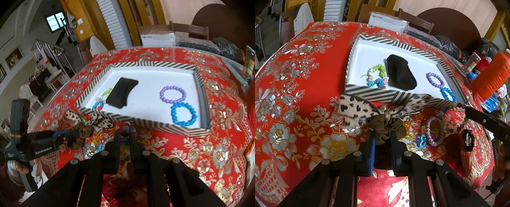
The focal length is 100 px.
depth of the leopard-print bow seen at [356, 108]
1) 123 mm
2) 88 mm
1) 123 mm
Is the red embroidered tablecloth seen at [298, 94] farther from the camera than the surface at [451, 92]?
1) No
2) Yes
1) No
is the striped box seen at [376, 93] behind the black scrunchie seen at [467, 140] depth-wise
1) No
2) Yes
1) No
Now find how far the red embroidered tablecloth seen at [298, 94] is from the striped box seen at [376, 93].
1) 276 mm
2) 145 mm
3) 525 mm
2) 145 mm
